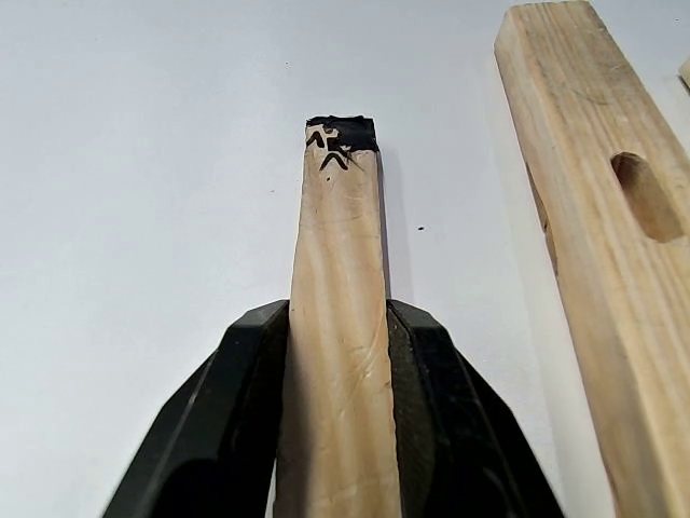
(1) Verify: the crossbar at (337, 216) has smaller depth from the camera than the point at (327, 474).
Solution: no
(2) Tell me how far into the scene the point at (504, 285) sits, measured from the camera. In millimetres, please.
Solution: 114 millimetres
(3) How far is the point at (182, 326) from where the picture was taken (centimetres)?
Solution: 10.9 centimetres
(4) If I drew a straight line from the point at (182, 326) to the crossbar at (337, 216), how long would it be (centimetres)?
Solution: 6.3 centimetres
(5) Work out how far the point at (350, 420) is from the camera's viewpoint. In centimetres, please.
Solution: 8.0 centimetres
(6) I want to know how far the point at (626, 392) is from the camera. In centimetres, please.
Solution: 8.1 centimetres
